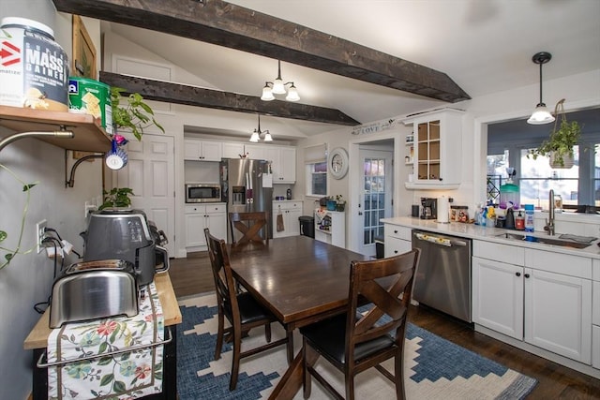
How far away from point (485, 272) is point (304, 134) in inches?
172

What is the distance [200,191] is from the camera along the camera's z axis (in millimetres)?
5504

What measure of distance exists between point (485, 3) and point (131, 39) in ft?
15.3

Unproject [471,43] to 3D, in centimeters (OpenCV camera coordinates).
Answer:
(146, -134, 250)

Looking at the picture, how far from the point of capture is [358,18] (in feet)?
7.93

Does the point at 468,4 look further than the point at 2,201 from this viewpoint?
Yes

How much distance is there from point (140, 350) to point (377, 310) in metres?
1.03

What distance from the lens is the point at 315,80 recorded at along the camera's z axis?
12.6 feet

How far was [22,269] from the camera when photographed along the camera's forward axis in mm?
1009

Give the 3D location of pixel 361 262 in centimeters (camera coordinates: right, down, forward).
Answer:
(27, 27, 128)

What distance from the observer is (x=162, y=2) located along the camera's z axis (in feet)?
5.46

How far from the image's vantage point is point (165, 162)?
4922mm

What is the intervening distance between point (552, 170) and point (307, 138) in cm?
478

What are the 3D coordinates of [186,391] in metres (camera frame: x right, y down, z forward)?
(-0.72, 1.21, 1.85)

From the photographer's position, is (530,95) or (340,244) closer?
(530,95)

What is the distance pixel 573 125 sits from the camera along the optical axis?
2461 mm

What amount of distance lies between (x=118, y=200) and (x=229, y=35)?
185cm

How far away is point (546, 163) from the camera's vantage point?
5680 mm

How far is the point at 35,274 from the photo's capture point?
1121 mm

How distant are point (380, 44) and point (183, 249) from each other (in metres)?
4.36

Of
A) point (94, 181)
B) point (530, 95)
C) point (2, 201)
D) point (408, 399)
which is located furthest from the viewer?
point (530, 95)

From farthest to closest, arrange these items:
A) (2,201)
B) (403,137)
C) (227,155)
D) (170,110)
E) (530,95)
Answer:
(227,155), (170,110), (403,137), (530,95), (2,201)

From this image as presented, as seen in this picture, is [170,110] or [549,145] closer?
[549,145]
